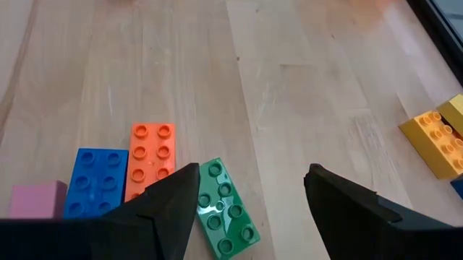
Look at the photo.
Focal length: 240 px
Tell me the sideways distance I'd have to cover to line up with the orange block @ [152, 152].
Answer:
left: 6.7 cm
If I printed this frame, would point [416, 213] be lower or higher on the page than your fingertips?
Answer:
lower
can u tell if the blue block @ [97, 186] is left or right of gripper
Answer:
left
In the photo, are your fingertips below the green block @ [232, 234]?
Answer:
no
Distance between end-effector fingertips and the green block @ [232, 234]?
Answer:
approximately 6.7 cm
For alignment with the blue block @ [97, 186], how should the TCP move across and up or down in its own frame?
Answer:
left: 9.6 cm, down: 2.9 cm
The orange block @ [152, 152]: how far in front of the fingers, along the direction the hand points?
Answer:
approximately 5.4 cm
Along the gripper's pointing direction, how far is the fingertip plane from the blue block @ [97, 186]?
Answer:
approximately 3.1 cm
